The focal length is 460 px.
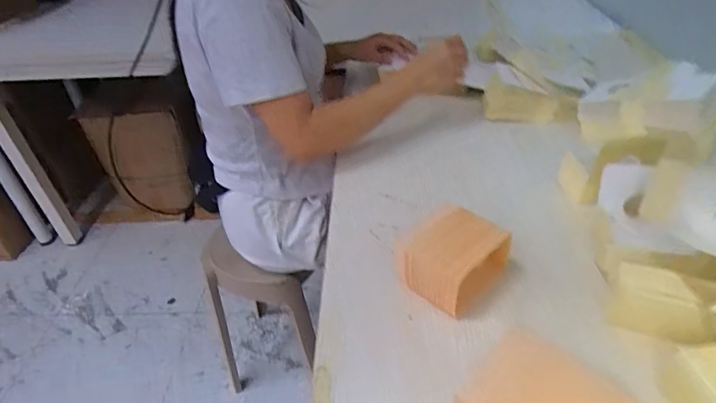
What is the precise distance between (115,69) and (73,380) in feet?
2.95

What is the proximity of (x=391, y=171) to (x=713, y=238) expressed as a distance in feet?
1.25

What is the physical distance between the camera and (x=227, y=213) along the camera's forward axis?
0.90 meters

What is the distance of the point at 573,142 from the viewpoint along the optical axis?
75.5 centimetres

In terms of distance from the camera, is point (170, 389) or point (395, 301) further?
point (170, 389)

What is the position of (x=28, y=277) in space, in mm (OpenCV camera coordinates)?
(-1199, 277, 1675)

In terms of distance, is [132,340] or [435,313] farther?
[132,340]

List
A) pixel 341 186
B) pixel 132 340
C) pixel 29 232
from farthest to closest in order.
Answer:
1. pixel 29 232
2. pixel 132 340
3. pixel 341 186

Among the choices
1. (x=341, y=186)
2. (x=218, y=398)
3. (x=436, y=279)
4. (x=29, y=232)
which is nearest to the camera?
(x=436, y=279)

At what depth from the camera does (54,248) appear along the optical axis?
1804mm

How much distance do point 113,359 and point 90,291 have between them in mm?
321

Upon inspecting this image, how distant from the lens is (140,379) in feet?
4.32

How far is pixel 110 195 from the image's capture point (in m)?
1.88

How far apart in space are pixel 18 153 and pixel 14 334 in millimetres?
609

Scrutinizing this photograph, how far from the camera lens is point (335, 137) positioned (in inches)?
30.83

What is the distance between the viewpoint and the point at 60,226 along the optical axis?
5.857ft

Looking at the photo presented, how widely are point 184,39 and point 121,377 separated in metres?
1.04

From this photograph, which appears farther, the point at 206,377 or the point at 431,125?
the point at 206,377

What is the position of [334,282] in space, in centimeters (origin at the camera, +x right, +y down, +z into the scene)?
(-2.8, 9.5, 54.4)

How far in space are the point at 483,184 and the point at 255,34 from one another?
0.42m

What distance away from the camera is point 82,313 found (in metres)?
1.47

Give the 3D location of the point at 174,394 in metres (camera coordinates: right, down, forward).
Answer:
(-0.510, 0.535, 1.277)

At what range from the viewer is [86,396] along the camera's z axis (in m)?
1.31
